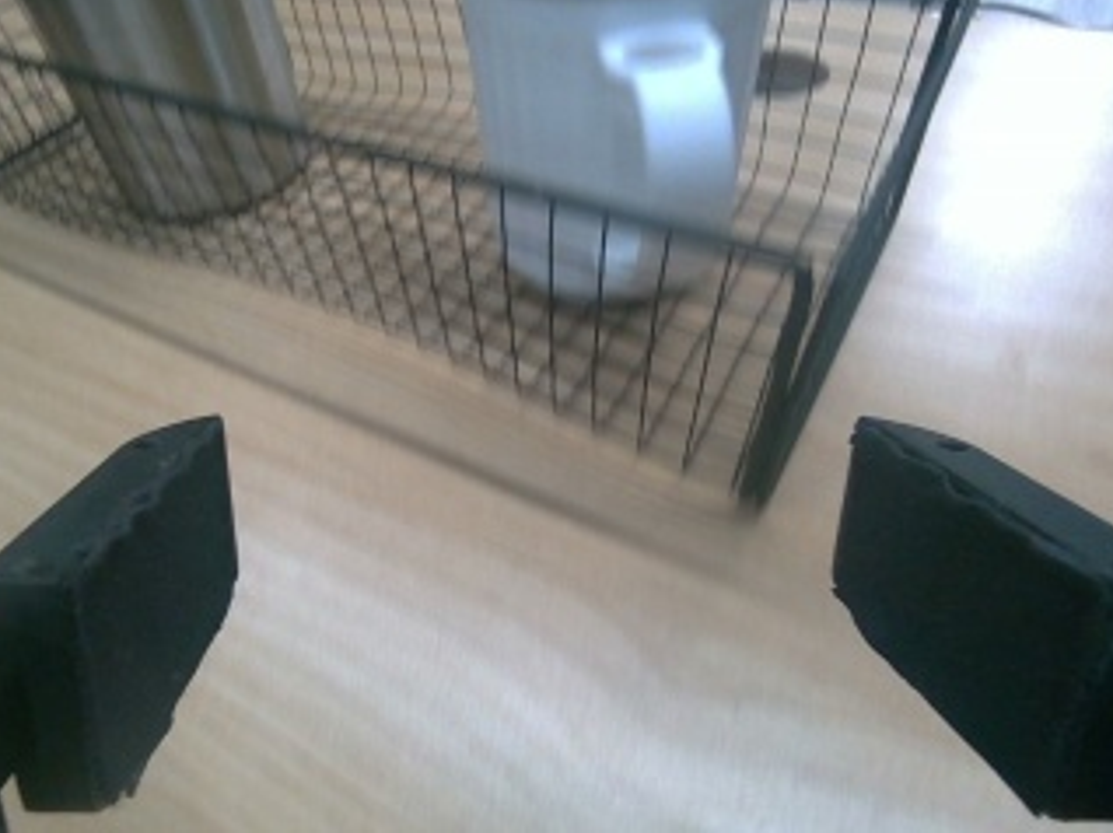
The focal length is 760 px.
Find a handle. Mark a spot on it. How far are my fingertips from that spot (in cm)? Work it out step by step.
Where the fingertips would meet: at (528, 456), depth ≈ 11.2 cm
Handle: at (663, 57), depth ≈ 17.6 cm
Forward = object depth - fingertip depth = 17.6 - 11.2 = 6.4 cm
Right of the fingertips ≈ 3.7 cm
Down from the fingertips ≈ -8.9 cm
Straight-line distance = sqrt(forward^2 + right^2 + down^2) = sqrt(6.4^2 + 3.7^2 + (-8.9)^2) = 11.6 cm
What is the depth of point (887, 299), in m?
0.243
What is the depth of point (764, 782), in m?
0.156
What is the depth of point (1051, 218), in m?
0.261
